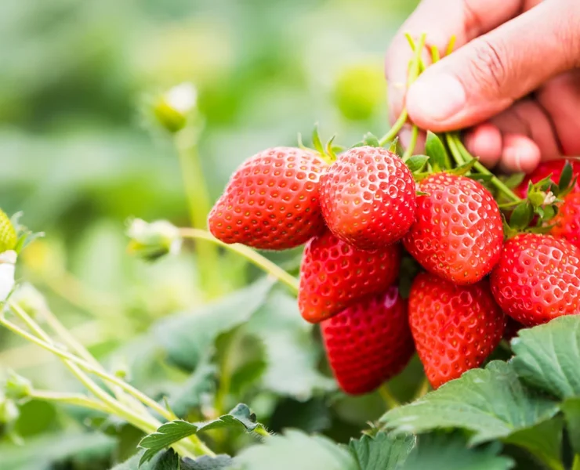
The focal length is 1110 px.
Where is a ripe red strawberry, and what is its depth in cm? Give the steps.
Position in the image: (270, 200)
Endpoints: (219, 238), (324, 163)
Size in pixels = sqrt((324 - 219)**2 + (238 - 163)**2) = 129 px
True size ~ 3.5 cm
Depth = focal length * true size / size in pixels = 1110 * 3.5 / 129 = 30.1 cm
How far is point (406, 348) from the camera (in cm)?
32.4
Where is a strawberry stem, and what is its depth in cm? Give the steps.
Position in the image: (247, 254)
Endpoints: (179, 229), (297, 281)
Size in pixels = sqrt((297 - 179)**2 + (281 - 229)**2) = 129 px
True size ~ 4.1 cm
Depth = focal length * true size / size in pixels = 1110 * 4.1 / 129 = 35.3 cm
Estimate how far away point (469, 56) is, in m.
0.33
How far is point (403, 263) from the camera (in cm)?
31.7
